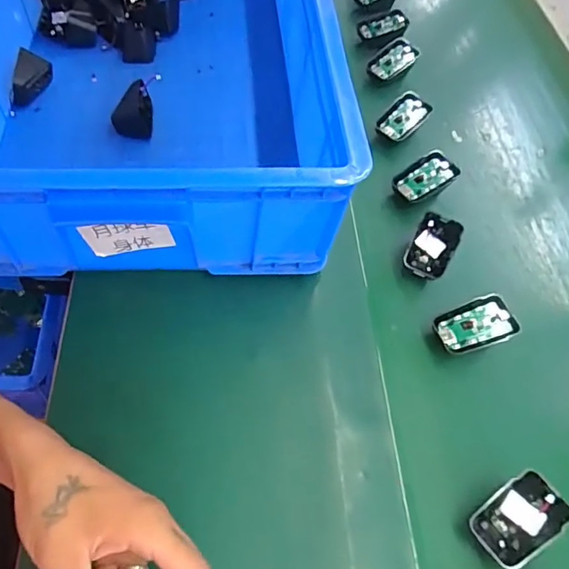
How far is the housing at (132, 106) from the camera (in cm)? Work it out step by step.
Edge pixels: (139, 79), (139, 141)
Actual size ≈ 7.4 cm
Apparent size = 141 - 79 = 62 px
Focal length ≈ 470 px
Distance from the camera = focal length * actual size / apparent size = 470 * 7.4 / 62 = 56.1 cm
